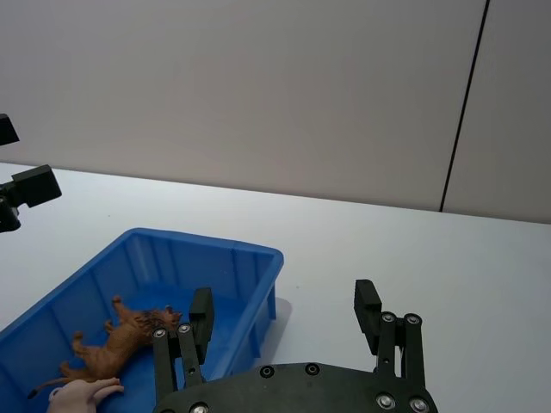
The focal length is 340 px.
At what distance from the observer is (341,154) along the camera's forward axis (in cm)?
51.8

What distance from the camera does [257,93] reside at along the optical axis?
50.4cm

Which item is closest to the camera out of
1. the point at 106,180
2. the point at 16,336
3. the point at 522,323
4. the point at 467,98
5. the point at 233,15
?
the point at 16,336

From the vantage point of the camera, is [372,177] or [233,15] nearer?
[233,15]

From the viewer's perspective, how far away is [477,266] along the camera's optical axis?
0.400 metres

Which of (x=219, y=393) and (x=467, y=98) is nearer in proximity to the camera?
(x=219, y=393)

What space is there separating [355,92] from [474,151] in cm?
18.0

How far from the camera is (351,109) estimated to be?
0.483 m

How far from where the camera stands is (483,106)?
428mm

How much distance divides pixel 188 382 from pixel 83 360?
0.224m

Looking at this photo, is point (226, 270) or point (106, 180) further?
point (106, 180)

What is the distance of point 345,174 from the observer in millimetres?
532

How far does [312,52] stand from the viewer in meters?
0.463

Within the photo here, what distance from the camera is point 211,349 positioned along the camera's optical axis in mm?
318

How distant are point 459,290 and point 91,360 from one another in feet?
1.206

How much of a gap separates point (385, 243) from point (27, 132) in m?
0.698

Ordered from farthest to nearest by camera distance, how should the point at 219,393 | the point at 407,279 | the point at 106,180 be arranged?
the point at 106,180
the point at 407,279
the point at 219,393

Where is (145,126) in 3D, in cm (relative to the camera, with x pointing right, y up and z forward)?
(-22.3, 13.8, 58.3)

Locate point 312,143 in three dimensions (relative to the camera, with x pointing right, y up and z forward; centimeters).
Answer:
(5.8, 9.8, 52.1)

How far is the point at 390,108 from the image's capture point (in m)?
0.466

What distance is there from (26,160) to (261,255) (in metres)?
0.656

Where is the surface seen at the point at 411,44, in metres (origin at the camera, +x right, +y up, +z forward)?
(0.172, 0.204, 0.420)

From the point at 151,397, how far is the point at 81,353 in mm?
71
